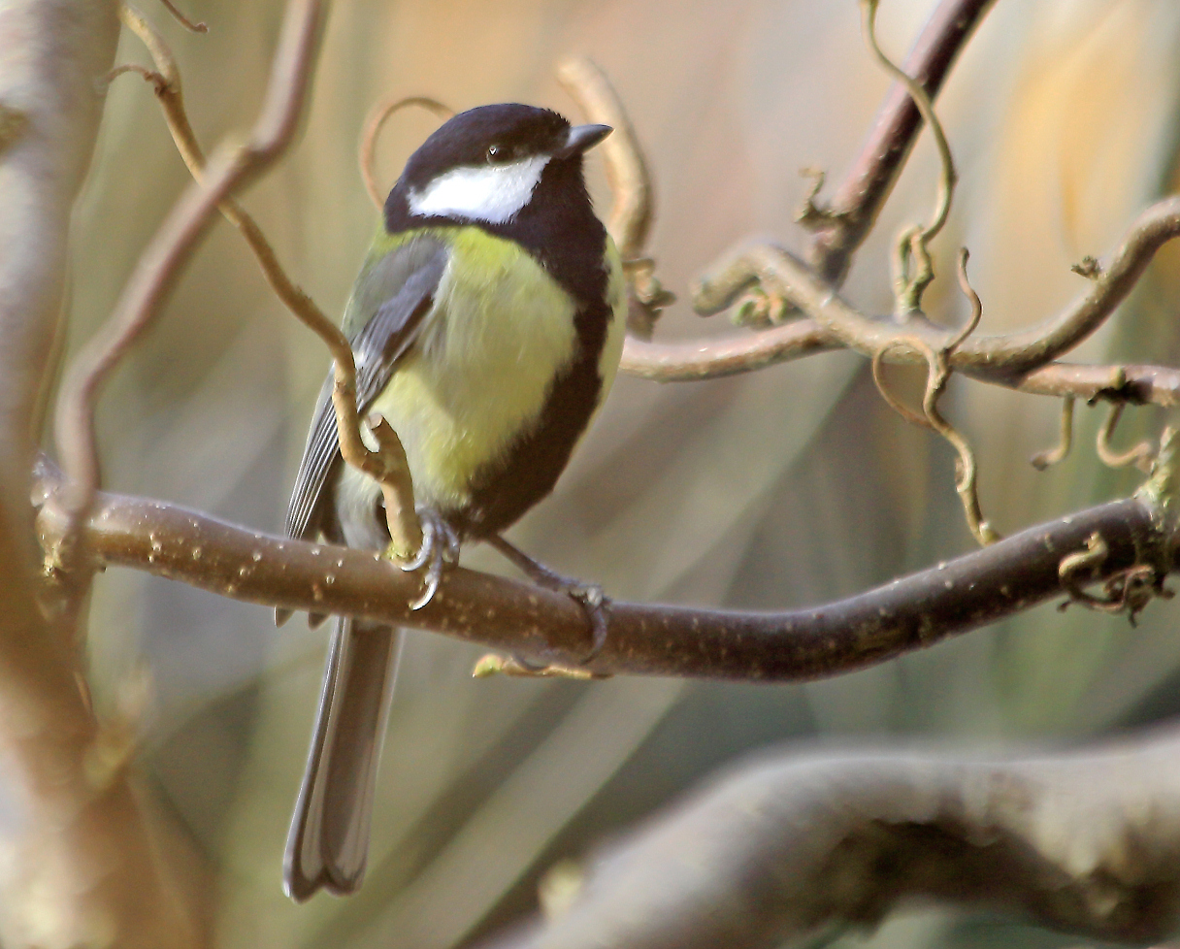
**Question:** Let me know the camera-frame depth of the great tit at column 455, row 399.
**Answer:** 26.5 centimetres.

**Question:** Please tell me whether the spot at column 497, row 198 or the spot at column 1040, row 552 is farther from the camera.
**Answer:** The spot at column 497, row 198.

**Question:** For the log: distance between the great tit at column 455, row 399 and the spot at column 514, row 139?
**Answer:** 4.9 centimetres.

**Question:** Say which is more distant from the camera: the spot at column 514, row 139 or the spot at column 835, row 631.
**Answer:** The spot at column 514, row 139.

